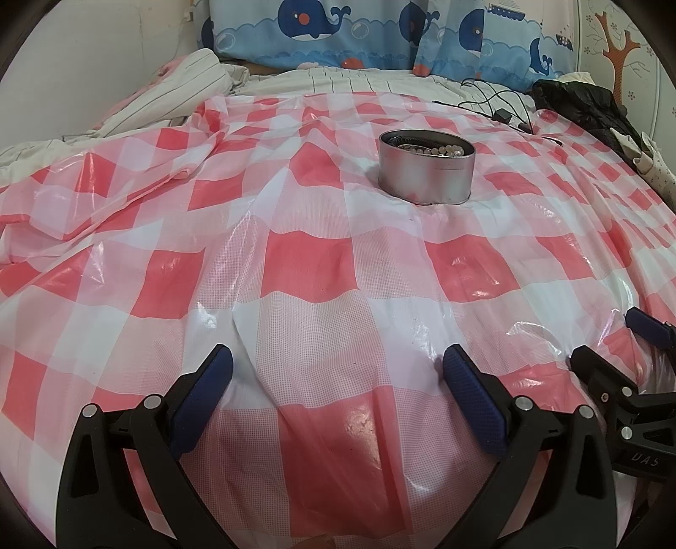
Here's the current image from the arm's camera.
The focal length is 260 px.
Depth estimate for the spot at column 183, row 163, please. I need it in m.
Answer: Approx. 0.223 meters
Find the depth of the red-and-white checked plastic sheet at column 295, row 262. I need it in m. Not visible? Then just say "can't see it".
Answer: Approx. 0.141 meters
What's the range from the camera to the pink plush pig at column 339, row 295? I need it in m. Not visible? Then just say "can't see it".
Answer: can't see it
